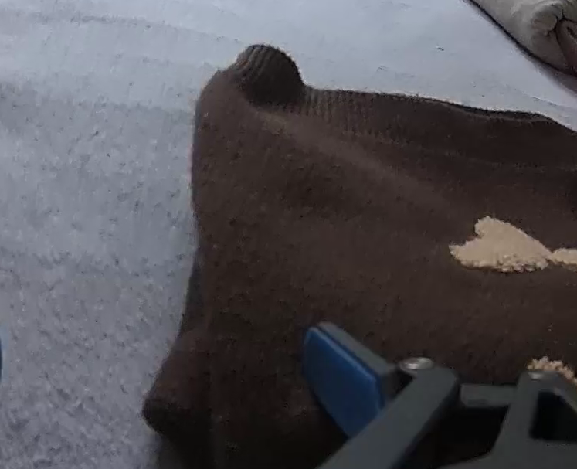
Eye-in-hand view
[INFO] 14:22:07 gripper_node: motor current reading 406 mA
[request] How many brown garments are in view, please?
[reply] Just one
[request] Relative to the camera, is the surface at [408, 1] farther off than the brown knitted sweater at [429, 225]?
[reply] yes
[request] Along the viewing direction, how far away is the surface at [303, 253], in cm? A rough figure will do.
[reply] about 18 centimetres
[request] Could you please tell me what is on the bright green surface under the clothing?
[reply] The surface under the clothing is actually whitish-grey, not bright green, and a brown garment lies on it.
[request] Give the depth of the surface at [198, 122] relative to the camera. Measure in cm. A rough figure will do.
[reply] about 24 centimetres
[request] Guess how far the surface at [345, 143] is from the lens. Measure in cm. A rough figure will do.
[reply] about 27 centimetres
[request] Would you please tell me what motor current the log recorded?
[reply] The log recorded a motor current of 406 mA.
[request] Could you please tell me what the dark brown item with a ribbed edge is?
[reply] A knitted garment
